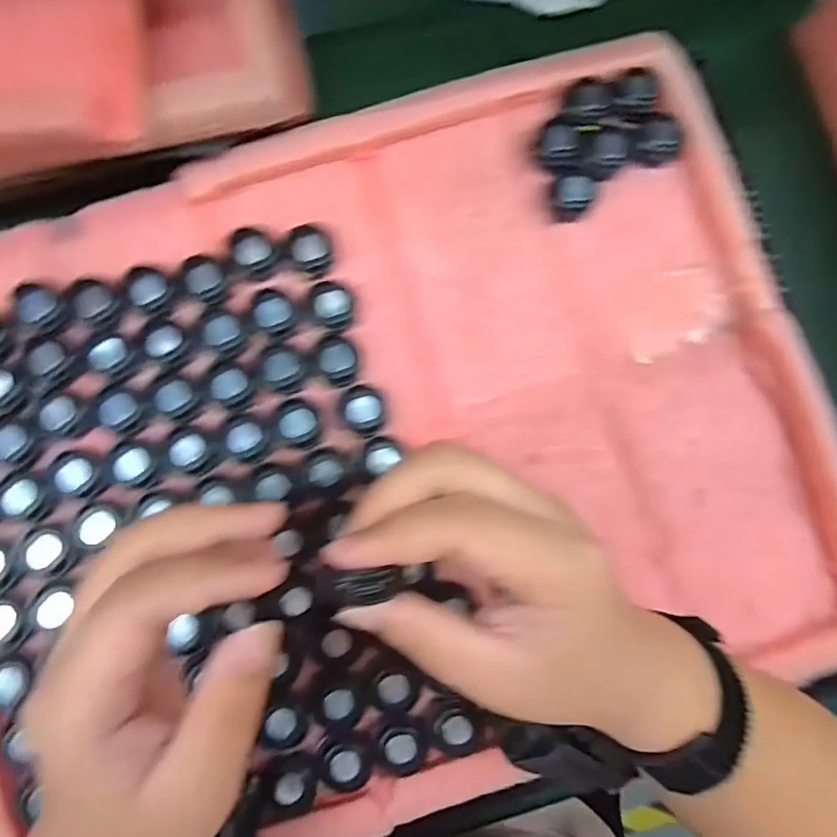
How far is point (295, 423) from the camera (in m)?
0.31
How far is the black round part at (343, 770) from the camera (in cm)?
29.7
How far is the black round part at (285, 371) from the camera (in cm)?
31.4
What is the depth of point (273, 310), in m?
0.32
